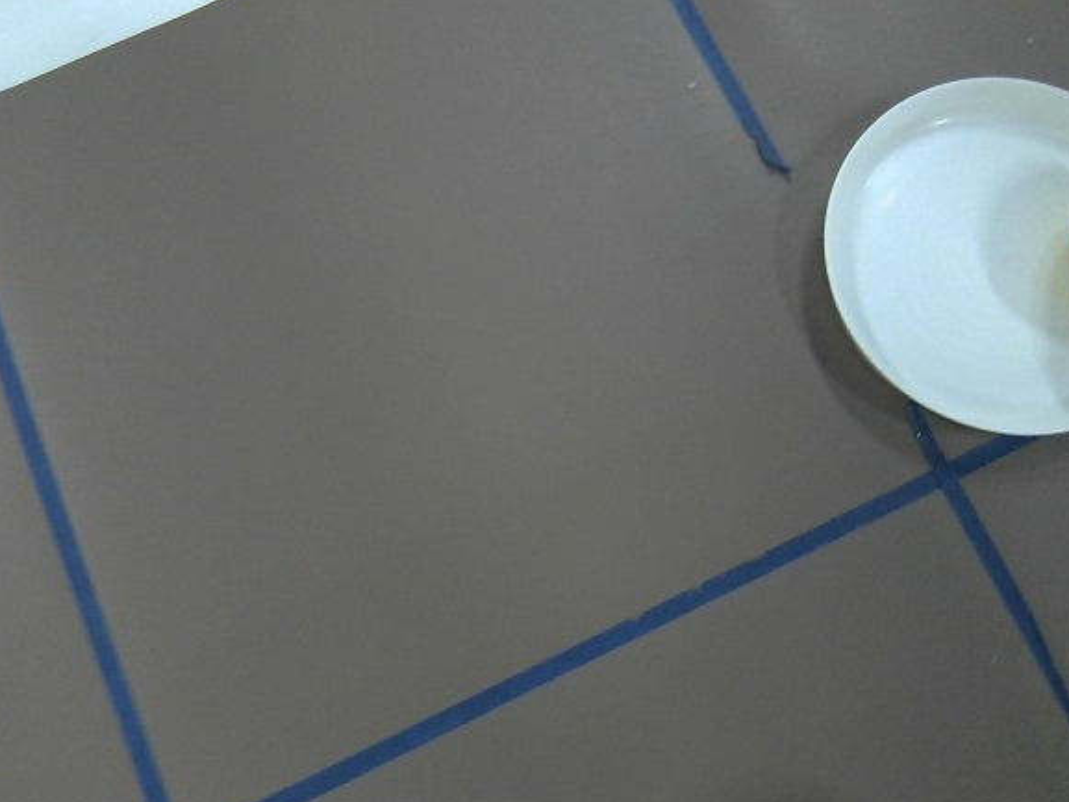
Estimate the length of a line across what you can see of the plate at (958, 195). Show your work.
Physical size ≈ 17.8 cm
Edges: (967, 80), (967, 423)
Size in pixels = 423 - 80 = 343 px
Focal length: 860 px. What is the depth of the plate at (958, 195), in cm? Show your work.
Depth = focal length · physical size / size in pixels = 860 · 17.8 / 343 = 44.6 cm
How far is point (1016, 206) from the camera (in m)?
0.440
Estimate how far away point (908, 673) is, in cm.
40.3
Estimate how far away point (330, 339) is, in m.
0.436
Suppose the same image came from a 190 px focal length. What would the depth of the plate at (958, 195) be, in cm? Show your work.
Depth = focal length · physical size / size in pixels = 190 · 17.8 / 343 = 9.9 cm
